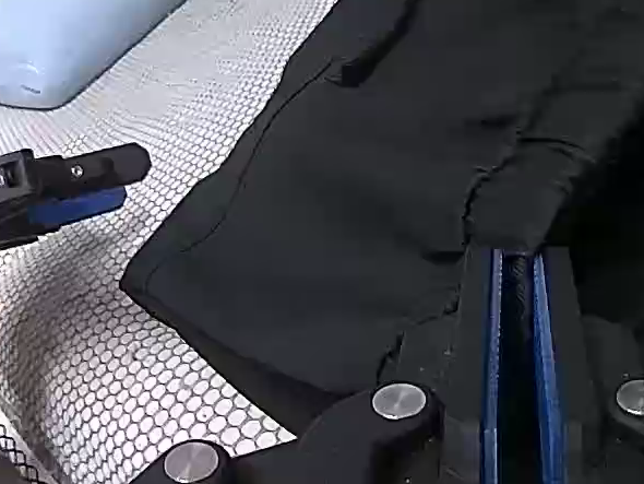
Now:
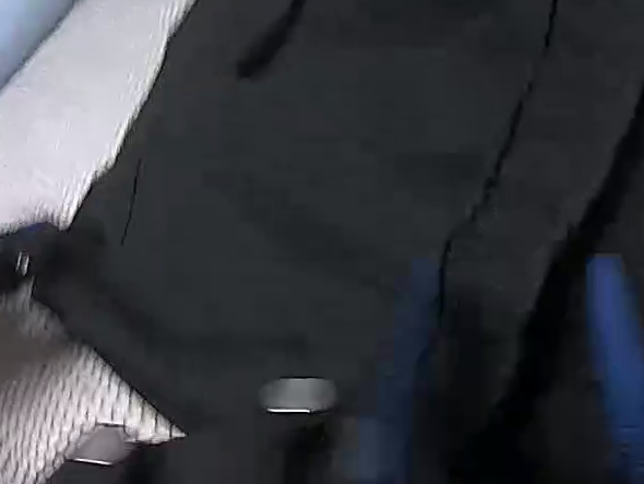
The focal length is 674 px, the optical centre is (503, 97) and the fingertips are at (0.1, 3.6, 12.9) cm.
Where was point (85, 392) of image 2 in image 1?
[167, 373]
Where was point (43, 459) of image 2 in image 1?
[109, 419]
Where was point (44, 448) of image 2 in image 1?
[112, 409]
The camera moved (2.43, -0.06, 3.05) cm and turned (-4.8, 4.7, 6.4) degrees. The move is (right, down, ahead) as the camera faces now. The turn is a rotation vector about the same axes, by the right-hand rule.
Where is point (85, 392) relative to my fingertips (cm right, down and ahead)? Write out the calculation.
Match in image 1: (167, 373)
Lens distortion: too large to triangulate
Estimated depth ~ 23.6 cm
Right of the camera ~ -18.6 cm
Down from the camera ~ 13.1 cm
From the fingertips = (right, down, depth) - fingertips = (-18.6, 13.1, 23.6) - (0.1, 3.6, 12.9) = (-18.7, 9.5, 10.7) cm
If I closed now, would that point be between the fingertips? no
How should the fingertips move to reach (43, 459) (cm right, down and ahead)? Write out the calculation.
Match in image 1: (109, 419)
Lens distortion: too large to triangulate
Estimated depth ~ 21.8 cm
Right of the camera ~ -20.9 cm
Down from the camera ~ 16.3 cm
From the fingertips = (right, down, depth) - fingertips = (-20.9, 16.3, 21.8) - (0.1, 3.6, 12.9) = (-21.0, 12.7, 8.9) cm
If I closed now, would that point be between the fingertips? no
